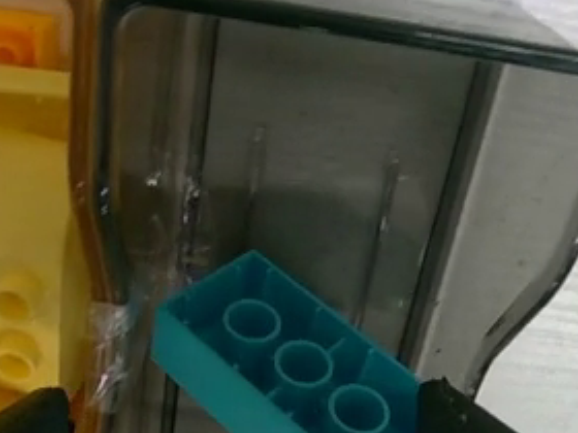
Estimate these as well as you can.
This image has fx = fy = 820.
What's the depth to the point at (203, 79)? Answer in a sentence.
Measured from the camera, the point at (203, 79) is 18.8 centimeters away.

Compute the depth of the point at (446, 104) in camera coordinates. Answer in a sentence.
The point at (446, 104) appears at a camera distance of 18.9 centimeters.

Tell me the distance from the camera to the point at (203, 386). Tell me briefly.
The point at (203, 386) is at a depth of 17.5 centimeters.

From this vantage point, how far off is the point at (290, 3)? Answer in a sentence.
In this image, the depth of the point at (290, 3) is roughly 12.0 centimeters.

Distance, the point at (203, 79) to the point at (203, 386)? Answer in a sentence.
Taking depth into account, the point at (203, 79) and the point at (203, 386) are 6.9 centimeters apart.

At what distance from the camera does the point at (195, 102) appear? Answer in a sentence.
Measured from the camera, the point at (195, 102) is 19.0 centimeters away.

